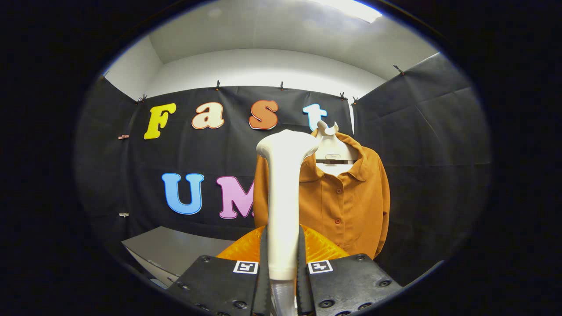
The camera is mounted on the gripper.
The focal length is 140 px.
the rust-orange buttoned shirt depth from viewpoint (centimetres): 37
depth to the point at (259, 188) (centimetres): 36
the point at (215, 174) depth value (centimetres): 83
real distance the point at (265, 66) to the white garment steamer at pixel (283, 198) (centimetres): 139
